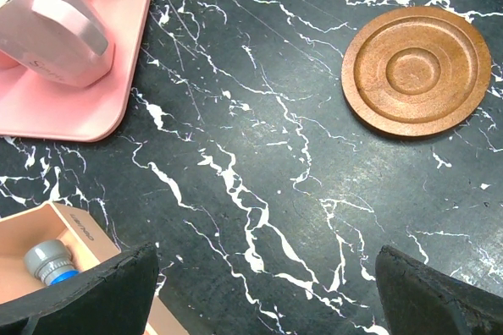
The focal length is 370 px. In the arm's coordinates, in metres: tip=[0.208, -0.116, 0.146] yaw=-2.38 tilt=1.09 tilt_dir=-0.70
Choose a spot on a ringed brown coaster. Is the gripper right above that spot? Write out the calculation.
Ringed brown coaster: at (417, 70)
Spot straight below the gripper: (301, 264)
Offset right in the image ≈ 0.093 m
Offset up in the image ≈ 0.148 m
Image right, in the arm's axes = (cos(yaw), sin(yaw)) = (cos(-2.38), sin(-2.38)) = (-0.724, -0.690)
Image up, in the arm's axes = (-sin(yaw), cos(yaw)) = (0.690, -0.724)
Move = offset right × image right + offset up × image up = 0.093 × (-0.724, -0.690) + 0.148 × (0.690, -0.724) = (0.035, -0.171) m
Target = tip + move = (0.208, -0.116) + (0.035, -0.171) = (0.243, -0.287) m
Distance to move = √(0.035² + (-0.171)²) = 0.175 m
Lined up (within 0.02 m)? 0.175 ≥ 0.02, so no
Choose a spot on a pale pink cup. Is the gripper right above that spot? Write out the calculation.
Pale pink cup: at (37, 34)
Spot straight below the gripper: (301, 264)
Offset right in the image ≈ -0.181 m
Offset up in the image ≈ 0.162 m
Image right, in the arm's axes = (cos(yaw), sin(yaw)) = (cos(-2.38), sin(-2.38)) = (-0.724, -0.690)
Image up, in the arm's axes = (-sin(yaw), cos(yaw)) = (0.690, -0.724)
Move = offset right × image right + offset up × image up = -0.181 × (-0.724, -0.690) + 0.162 × (0.690, -0.724) = (0.243, 0.008) m
Target = tip + move = (0.208, -0.116) + (0.243, 0.008) = (0.451, -0.108) m
Distance to move = √(0.243² + 0.008²) = 0.243 m
Lined up (within 0.02 m)? 0.243 ≥ 0.02, so no
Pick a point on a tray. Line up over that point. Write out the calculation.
Tray: at (46, 110)
Spot straight below the gripper: (301, 264)
Offset right in the image ≈ -0.250 m
Offset up in the image ≈ 0.150 m
Image right, in the arm's axes = (cos(yaw), sin(yaw)) = (cos(-2.38), sin(-2.38)) = (-0.724, -0.690)
Image up, in the arm's axes = (-sin(yaw), cos(yaw)) = (0.690, -0.724)
Move = offset right × image right + offset up × image up = -0.250 × (-0.724, -0.690) + 0.150 × (0.690, -0.724) = (0.284, 0.064) m
Target = tip + move = (0.208, -0.116) + (0.284, 0.064) = (0.492, -0.052) m
Distance to move = √(0.284² + 0.064²) = 0.291 m
Lined up already (within 0.02 m)? 0.291 ≥ 0.02, so no
